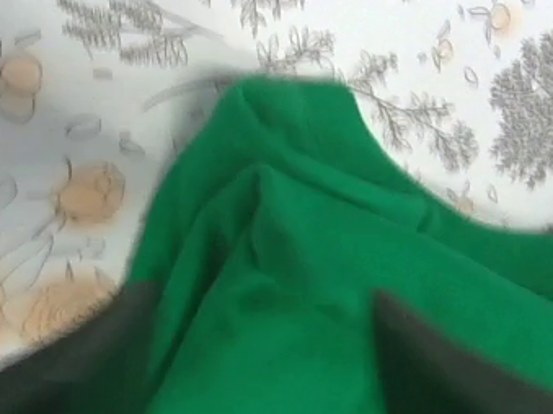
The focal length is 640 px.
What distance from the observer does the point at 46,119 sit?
17.2 cm

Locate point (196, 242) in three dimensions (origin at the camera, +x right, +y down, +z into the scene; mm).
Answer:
(-24, 11, 193)

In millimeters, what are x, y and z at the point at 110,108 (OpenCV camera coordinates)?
(-46, -28, 178)

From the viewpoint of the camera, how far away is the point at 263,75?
7.72 inches

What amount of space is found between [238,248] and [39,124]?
0.223 ft

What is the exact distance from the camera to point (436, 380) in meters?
0.09

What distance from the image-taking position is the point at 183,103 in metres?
0.19

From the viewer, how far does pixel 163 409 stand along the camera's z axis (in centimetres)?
20.5

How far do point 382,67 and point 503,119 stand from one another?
6.2 cm

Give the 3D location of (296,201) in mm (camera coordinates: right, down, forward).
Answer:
(6, -2, 198)

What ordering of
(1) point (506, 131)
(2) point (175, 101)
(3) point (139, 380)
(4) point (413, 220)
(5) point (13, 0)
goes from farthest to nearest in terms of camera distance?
(1) point (506, 131) > (4) point (413, 220) > (2) point (175, 101) > (5) point (13, 0) > (3) point (139, 380)

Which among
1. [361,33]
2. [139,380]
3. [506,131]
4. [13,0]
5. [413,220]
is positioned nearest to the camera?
[139,380]

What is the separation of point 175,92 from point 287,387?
11.0 centimetres

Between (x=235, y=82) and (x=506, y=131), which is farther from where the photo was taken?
(x=506, y=131)

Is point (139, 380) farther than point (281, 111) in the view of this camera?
No

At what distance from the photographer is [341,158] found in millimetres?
211

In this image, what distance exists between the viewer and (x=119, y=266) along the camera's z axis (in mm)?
195

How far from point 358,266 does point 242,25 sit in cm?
8.7

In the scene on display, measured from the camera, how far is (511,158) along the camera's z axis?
10.06 inches

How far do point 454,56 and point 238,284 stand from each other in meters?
0.11

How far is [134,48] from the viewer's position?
0.579ft

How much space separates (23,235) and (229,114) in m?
0.07

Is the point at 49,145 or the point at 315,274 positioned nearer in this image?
the point at 49,145
